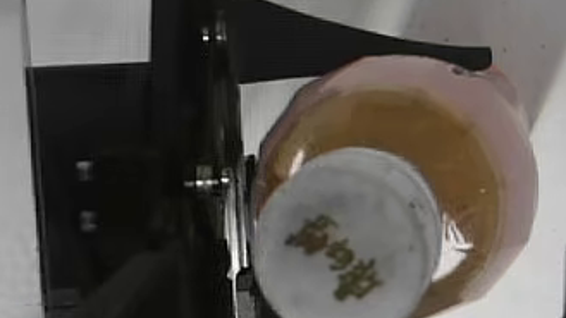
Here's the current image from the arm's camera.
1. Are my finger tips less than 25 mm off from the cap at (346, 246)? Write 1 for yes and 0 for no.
1
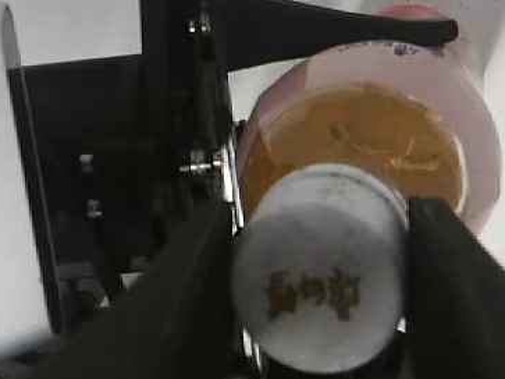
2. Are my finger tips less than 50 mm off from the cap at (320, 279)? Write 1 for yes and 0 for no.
1
